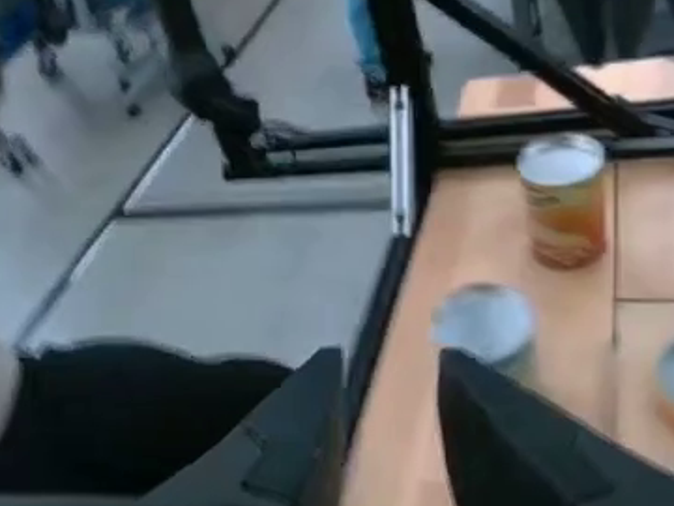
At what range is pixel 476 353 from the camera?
392 mm

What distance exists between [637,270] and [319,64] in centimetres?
236.8

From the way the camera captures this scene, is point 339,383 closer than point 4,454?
Yes

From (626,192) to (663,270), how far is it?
0.108 metres

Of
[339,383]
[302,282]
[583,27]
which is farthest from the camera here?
[302,282]

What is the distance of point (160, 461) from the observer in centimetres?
70.2

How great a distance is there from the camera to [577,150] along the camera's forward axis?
50.2 cm

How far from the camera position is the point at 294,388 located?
8.4cm

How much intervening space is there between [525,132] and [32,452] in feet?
2.184

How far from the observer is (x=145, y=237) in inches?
87.29

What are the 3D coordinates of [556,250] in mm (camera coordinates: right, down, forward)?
(192, -2, 530)

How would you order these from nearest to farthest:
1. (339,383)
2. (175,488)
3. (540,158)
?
(175,488)
(339,383)
(540,158)

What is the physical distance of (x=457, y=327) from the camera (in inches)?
16.30

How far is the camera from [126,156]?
102.30 inches

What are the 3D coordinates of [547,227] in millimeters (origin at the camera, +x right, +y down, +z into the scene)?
(179, -21, 518)

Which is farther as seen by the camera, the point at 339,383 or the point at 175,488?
the point at 339,383

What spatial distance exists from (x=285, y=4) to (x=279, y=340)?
2367 millimetres

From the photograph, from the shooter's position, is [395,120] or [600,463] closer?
[600,463]

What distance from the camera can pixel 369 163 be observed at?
713mm

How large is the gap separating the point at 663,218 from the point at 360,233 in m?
1.326

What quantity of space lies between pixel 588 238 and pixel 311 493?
50.6 centimetres

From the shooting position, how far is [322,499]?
70mm

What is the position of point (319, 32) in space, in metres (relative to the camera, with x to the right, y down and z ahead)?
(-0.084, -1.054, 2.957)
